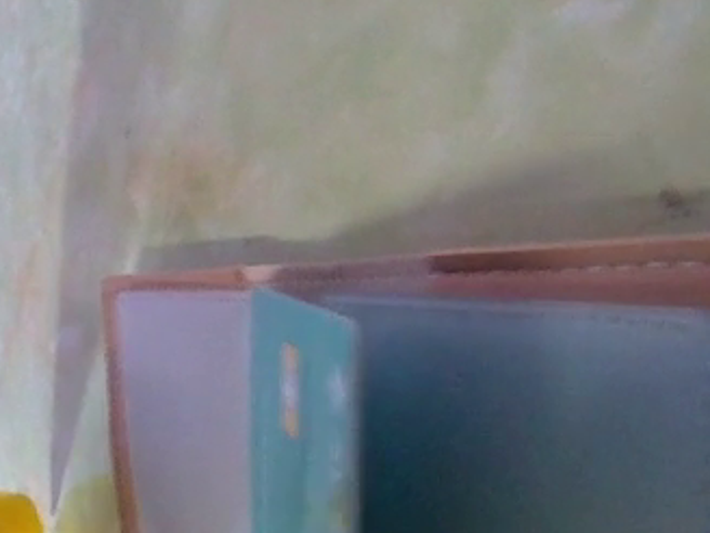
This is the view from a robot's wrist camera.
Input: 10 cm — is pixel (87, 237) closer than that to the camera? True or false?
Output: False.
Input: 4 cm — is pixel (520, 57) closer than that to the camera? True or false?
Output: False.
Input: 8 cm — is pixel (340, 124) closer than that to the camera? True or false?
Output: False.
